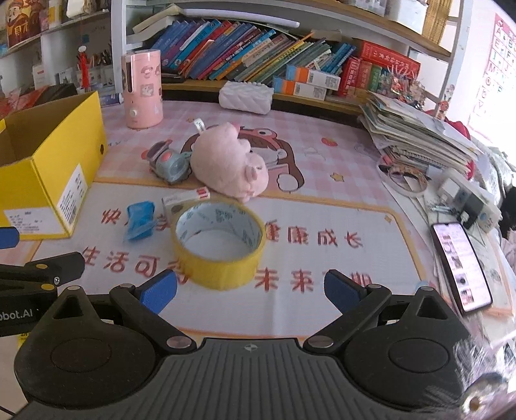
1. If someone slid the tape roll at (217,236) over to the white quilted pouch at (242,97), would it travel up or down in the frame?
up
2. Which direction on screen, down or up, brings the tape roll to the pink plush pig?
up
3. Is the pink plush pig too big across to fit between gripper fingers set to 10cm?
no
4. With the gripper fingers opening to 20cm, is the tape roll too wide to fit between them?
no
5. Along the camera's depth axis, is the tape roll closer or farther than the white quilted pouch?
closer
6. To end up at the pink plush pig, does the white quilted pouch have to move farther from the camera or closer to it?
closer
